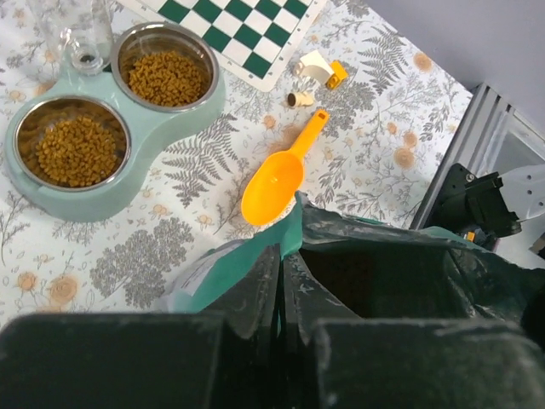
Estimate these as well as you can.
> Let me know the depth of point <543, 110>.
Close to 70.4 cm.
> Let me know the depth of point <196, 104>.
Close to 47.7 cm.
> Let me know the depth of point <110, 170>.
Close to 45.9 cm.
